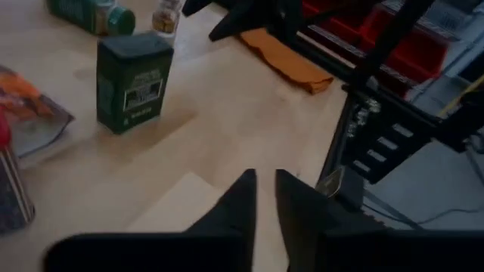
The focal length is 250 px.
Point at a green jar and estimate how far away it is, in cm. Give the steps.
Location: (107, 19)
Endpoints: (60, 17), (134, 17)
Size in the image = 134 - 60 = 74 px
True size: about 9.3 cm
Distance from the camera = focal length * true size / size in the image = 250 * 9.3 / 74 = 31.4 cm
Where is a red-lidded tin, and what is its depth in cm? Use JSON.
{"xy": [16, 204], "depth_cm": 13.5}
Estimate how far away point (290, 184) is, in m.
0.088
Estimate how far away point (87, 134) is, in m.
0.216
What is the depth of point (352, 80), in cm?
56.9
